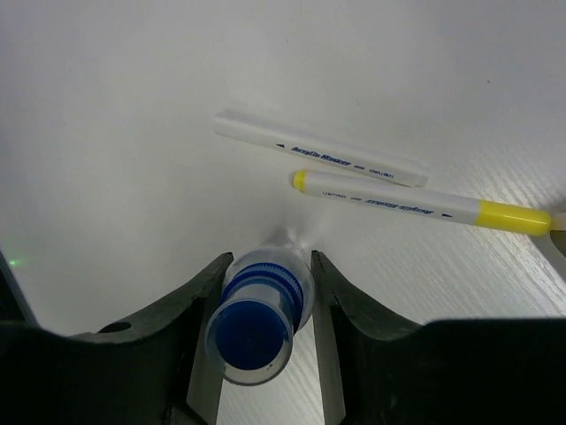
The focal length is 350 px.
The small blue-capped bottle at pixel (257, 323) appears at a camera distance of 9.1 cm.
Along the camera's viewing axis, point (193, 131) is 21.4 cm out.
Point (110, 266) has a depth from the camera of 22.9 cm.
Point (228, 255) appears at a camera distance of 14.4 cm.
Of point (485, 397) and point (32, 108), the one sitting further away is point (32, 108).
